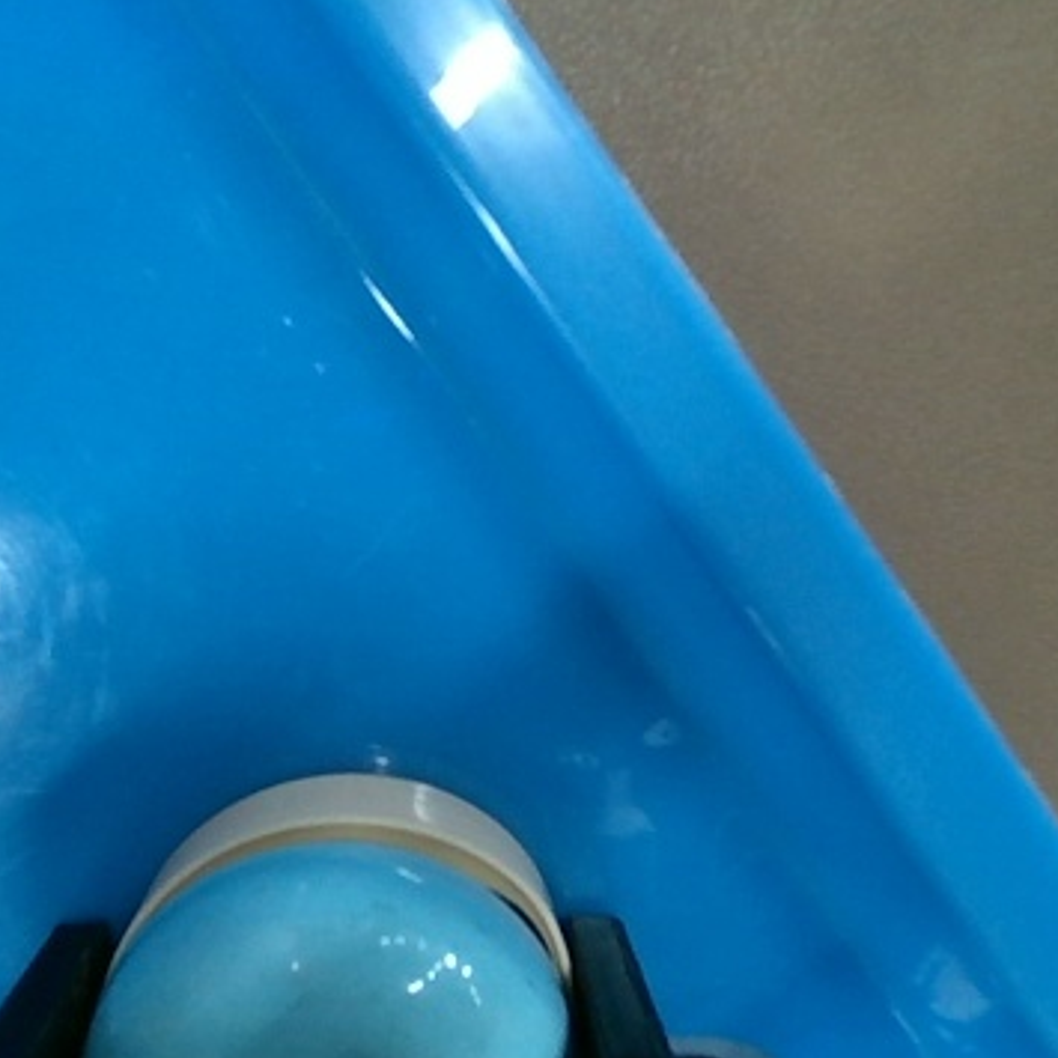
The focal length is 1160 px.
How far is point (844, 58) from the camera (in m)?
0.141
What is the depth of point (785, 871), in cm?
14.9
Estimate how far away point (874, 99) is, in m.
0.142
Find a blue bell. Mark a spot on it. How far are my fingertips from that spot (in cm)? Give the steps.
Where the fingertips would meet: pixel (336, 967), depth ≈ 16.4 cm
Blue bell: pixel (335, 1035), depth ≈ 10.8 cm
Forward = object depth - fingertip depth = 10.8 - 16.4 = -5.6 cm
Right of the fingertips ≈ 0.4 cm
Down from the fingertips ≈ -1.4 cm
Distance = √(forward² + right² + down²) = √((-5.6)² + 0.4² + (-1.4)²) = 5.8 cm
